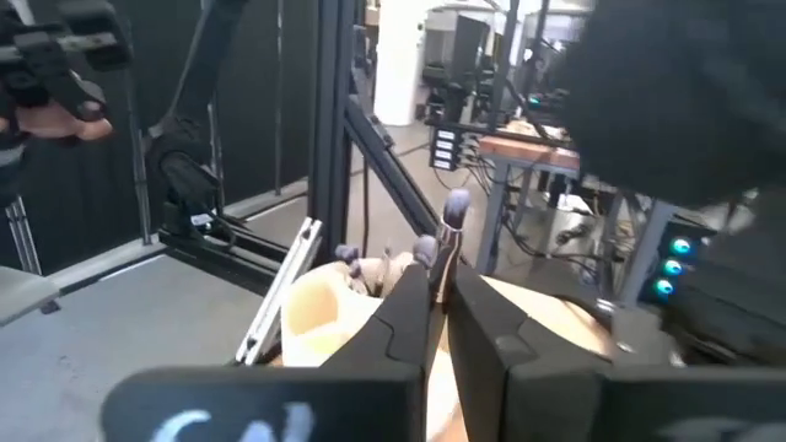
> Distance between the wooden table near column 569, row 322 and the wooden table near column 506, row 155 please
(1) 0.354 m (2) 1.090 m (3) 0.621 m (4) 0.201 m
(2) 1.090 m
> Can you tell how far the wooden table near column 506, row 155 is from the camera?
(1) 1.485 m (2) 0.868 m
(1) 1.485 m
